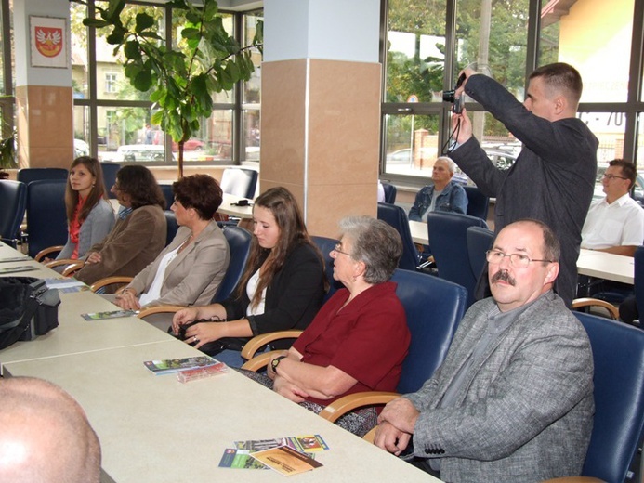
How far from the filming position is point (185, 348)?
2.58 metres

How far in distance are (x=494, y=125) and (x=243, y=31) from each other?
5559mm

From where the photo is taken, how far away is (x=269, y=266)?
3324mm

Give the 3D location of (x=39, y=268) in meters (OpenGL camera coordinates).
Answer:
(-1.47, -0.14, -4.00)

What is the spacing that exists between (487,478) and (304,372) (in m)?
0.81

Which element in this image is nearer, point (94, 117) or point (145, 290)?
point (145, 290)

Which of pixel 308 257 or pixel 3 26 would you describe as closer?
pixel 308 257

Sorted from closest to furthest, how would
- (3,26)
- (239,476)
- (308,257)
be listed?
(239,476), (308,257), (3,26)

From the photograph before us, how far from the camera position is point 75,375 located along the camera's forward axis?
89.2 inches

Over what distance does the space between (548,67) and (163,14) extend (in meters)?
9.38

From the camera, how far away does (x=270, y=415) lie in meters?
1.97

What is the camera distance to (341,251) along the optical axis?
2.74 metres

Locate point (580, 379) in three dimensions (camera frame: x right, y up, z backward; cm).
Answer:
(65, -35, -192)

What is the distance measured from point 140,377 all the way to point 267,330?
98 cm

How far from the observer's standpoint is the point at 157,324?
3.74m

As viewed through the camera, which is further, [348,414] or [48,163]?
[48,163]

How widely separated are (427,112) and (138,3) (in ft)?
16.3

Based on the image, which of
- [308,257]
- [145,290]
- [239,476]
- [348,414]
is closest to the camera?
[239,476]

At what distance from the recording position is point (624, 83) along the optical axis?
21.9 feet

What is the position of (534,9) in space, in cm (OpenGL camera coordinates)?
(203, 221, -732)

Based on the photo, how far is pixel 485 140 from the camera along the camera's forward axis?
795cm

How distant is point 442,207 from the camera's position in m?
6.47

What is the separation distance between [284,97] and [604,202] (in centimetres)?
245
